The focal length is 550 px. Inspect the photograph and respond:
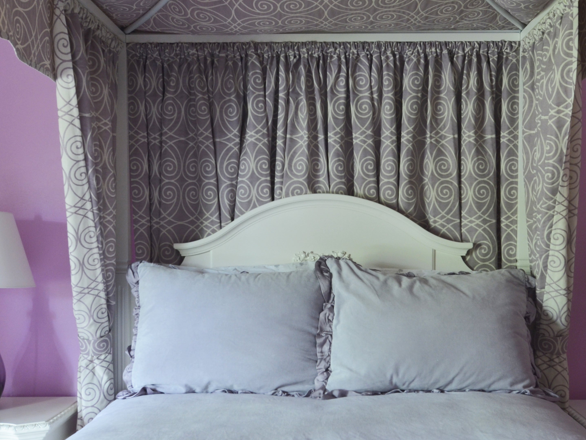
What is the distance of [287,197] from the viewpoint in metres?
2.34

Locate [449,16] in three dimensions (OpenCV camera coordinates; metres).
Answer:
(0.64, -0.83, 2.23)

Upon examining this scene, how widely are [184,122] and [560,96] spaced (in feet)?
4.97

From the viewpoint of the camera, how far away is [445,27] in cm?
232

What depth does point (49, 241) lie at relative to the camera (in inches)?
95.2

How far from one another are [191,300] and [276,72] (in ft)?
3.54

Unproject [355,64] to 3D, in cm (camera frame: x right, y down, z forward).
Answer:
(28, -67, 241)

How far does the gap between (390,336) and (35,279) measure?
5.07 feet

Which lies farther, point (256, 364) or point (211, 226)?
point (211, 226)

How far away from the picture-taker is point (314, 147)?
240 centimetres

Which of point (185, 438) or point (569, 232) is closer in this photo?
point (185, 438)

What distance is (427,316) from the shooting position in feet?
6.03

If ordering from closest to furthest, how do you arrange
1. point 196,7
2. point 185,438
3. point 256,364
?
point 185,438, point 256,364, point 196,7

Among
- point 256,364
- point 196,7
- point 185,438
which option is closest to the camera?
point 185,438

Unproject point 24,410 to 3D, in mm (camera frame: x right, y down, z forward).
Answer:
(-1003, 713, 2113)

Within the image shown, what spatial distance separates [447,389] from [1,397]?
70.0 inches

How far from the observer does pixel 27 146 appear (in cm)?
242

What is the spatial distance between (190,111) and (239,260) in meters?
0.69

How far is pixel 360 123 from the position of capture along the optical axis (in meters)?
2.37

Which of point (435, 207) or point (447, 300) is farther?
point (435, 207)

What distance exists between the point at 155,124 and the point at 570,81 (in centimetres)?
166

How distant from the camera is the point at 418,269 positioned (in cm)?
225

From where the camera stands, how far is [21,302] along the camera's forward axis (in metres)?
2.41
